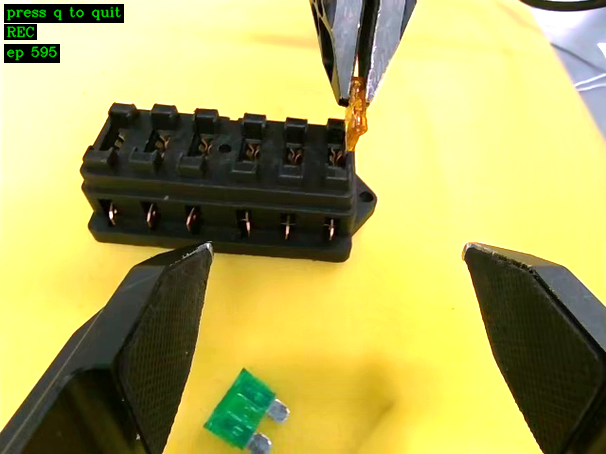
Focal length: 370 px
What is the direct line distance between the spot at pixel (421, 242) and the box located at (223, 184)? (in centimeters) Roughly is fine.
8 cm
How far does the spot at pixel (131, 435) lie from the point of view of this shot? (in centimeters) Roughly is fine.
6 cm
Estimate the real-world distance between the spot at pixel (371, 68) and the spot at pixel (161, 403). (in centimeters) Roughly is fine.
10 cm
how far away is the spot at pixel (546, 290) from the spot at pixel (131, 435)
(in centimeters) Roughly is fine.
8 cm
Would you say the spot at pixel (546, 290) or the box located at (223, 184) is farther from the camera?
the box located at (223, 184)
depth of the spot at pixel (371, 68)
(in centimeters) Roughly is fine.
11 cm
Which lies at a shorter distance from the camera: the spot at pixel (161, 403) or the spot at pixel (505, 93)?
the spot at pixel (161, 403)
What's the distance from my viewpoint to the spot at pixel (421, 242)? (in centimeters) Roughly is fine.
15 cm
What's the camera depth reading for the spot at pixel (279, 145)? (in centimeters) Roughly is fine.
14 cm
